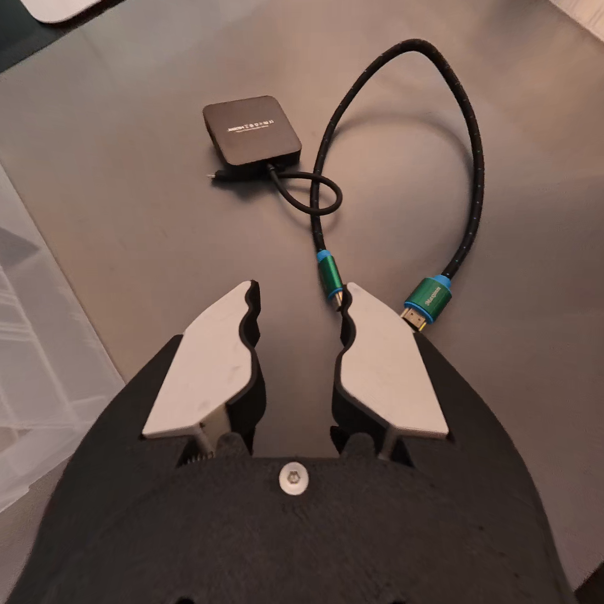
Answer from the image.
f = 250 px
(1) How far off is the spot at (204, 89) from the spot at (27, 281), in inches? Roughly is fine.
Solution: About 8 inches, straight-line.
(2) Tell me the distance from the camera to the spot at (27, 281). [inches] Roughly is fine.
Solution: Looks like 6 inches.
(3) In this picture, how far from the camera is the spot at (212, 27), in inches? Roughly is fine.
Solution: Depth: 10 inches.
(4) Roughly how far is the spot at (212, 27) from the spot at (486, 294) in the actual scene, in inches? Roughly is fine.
Solution: roughly 13 inches
(5) How far off is the spot at (204, 89) from whoever took this picture, in inches? Roughly is fine.
Solution: Approximately 9 inches.
(6) Is the spot at (18, 292) less than 3 inches from the camera? Reply YES or NO.
Solution: NO
(7) Give me the direct distance from the spot at (113, 154) to the spot at (565, 500). [inches] Roughly is fine.
Solution: Close to 16 inches.
